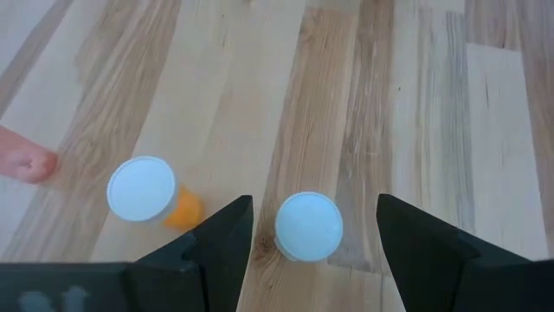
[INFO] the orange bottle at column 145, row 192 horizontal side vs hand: left
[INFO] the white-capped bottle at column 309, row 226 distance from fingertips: 0.008 m
